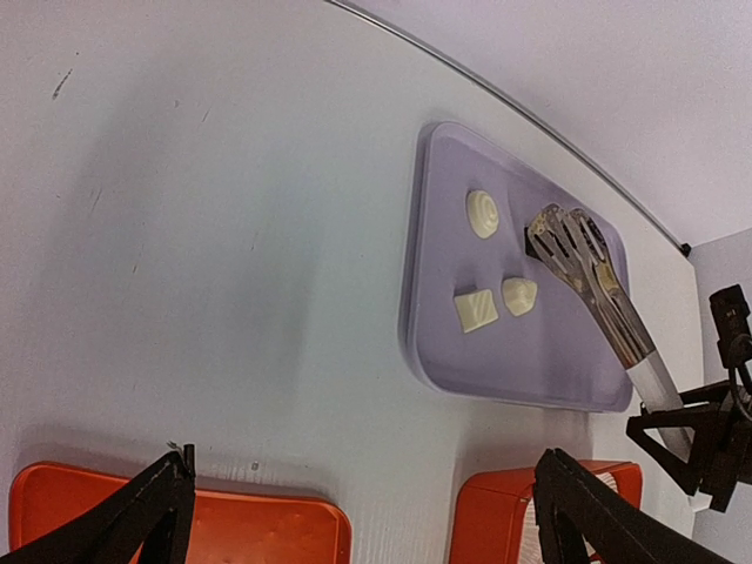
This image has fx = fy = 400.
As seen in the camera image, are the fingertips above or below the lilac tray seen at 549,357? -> below
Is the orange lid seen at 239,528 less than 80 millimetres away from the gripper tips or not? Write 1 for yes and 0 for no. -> 0
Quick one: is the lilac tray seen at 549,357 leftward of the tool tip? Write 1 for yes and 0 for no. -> 0
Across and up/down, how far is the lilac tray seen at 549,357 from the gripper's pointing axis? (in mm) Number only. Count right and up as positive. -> (160, -114)
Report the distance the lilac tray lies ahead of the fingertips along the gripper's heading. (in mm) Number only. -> 197
